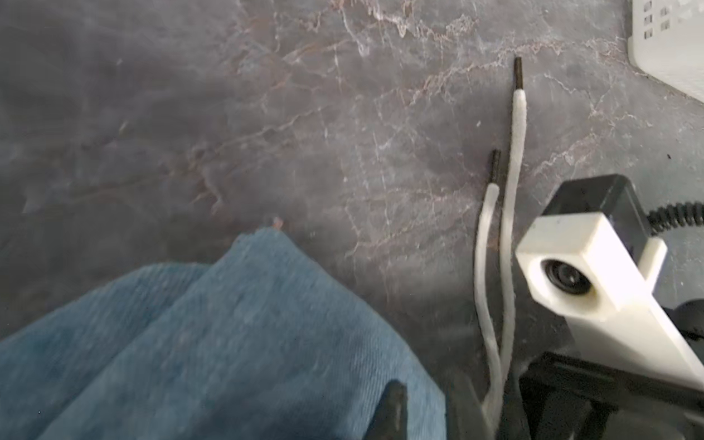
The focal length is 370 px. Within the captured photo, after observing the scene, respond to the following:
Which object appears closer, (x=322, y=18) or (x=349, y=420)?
(x=349, y=420)

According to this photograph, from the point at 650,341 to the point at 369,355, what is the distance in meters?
0.101

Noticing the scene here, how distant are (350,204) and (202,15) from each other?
0.280ft

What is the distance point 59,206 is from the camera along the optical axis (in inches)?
4.93

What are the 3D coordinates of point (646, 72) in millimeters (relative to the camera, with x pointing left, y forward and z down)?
(-233, 252, -110)

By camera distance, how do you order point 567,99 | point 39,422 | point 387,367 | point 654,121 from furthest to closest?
point 654,121, point 567,99, point 387,367, point 39,422

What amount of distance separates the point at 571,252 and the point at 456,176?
82 millimetres

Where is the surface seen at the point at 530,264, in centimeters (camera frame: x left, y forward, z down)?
(-6.4, 12.6, 1.5)

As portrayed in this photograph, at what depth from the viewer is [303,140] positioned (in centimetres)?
15.7

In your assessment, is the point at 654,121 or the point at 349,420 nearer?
the point at 349,420

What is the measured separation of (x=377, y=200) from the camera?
169 mm

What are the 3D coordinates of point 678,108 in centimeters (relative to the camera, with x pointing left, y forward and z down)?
(-29.2, 28.1, -9.3)

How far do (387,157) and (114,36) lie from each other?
0.336ft

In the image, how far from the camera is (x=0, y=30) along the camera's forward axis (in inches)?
4.70

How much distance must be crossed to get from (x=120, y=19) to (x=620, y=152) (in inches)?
11.55

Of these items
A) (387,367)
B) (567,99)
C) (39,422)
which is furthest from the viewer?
(567,99)

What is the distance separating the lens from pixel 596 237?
10.8 cm

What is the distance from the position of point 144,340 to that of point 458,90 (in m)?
0.160

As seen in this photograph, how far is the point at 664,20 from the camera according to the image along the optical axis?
226 mm

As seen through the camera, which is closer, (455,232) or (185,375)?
(185,375)

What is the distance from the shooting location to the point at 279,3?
0.507 ft

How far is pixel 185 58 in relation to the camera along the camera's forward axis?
0.466ft

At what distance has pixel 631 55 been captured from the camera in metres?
0.248
